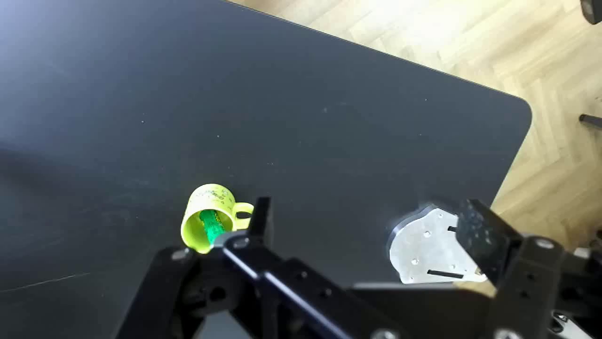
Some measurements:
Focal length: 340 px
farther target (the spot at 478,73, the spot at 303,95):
The spot at 478,73
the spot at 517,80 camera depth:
1947 mm
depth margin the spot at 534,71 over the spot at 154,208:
1329 mm
